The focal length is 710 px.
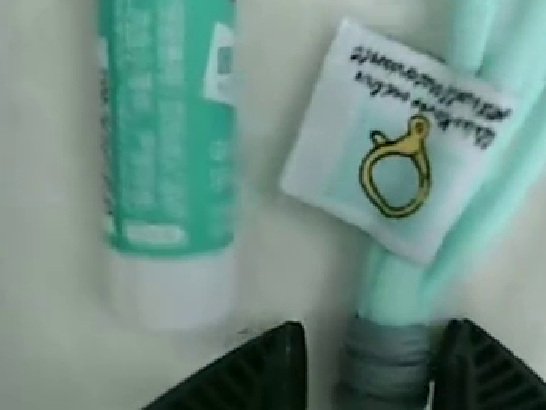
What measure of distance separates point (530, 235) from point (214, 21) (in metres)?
0.069

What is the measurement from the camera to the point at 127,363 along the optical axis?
154 millimetres

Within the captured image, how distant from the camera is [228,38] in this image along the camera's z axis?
122 mm

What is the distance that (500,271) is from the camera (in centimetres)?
13.5

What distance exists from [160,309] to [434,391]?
2.07 inches

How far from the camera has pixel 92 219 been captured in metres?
0.146

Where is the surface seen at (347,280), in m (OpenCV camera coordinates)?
(0.015, 0.015, 0.140)

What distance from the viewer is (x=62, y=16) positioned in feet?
0.441

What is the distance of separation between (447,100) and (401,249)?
0.028 meters

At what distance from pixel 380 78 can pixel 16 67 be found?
0.222ft

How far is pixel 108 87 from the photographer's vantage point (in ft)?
0.401

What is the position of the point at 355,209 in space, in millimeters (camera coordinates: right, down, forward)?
(15, 1, 129)

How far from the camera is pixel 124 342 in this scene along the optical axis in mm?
153

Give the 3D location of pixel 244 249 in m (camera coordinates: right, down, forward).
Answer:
(-0.006, 0.009, 0.142)

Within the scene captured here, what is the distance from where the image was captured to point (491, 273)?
0.135 metres

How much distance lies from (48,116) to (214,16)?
42mm

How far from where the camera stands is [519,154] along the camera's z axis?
0.407 ft

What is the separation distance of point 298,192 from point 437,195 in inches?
0.99
